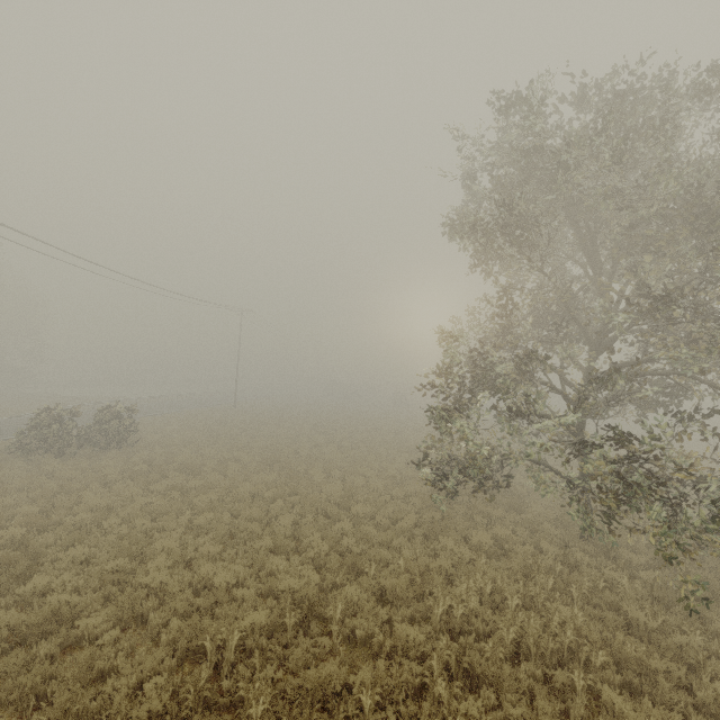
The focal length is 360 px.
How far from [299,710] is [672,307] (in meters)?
10.6

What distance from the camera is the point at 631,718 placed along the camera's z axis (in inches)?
212

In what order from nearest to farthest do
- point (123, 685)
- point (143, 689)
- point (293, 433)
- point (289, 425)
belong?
1. point (123, 685)
2. point (143, 689)
3. point (293, 433)
4. point (289, 425)

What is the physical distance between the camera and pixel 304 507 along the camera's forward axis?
13.7 metres

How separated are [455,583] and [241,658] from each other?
494cm

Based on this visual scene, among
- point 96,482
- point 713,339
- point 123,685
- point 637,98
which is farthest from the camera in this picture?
point 96,482

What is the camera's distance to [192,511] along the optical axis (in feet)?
42.5

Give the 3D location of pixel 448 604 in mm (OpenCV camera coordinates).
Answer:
(1935, 5361, 7887)

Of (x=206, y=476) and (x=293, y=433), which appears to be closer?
(x=206, y=476)

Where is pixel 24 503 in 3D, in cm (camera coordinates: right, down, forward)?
(-1201, 513, 1288)

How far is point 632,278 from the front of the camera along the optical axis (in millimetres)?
10156

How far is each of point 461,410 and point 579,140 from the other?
7818mm

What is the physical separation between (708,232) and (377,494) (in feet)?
43.4

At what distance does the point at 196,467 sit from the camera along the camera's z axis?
1762cm

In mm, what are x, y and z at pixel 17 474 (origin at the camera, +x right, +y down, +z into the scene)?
(-14705, 4902, 15453)

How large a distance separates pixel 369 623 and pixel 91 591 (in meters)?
6.10

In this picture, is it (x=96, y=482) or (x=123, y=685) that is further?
(x=96, y=482)

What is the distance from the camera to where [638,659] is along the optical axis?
21.9 feet

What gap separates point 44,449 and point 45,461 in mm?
1802

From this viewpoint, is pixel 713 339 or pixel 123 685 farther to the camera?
pixel 713 339

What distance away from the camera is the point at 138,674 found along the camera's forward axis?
602 cm

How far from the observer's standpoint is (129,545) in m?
9.67

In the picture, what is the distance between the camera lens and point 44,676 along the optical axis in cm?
591
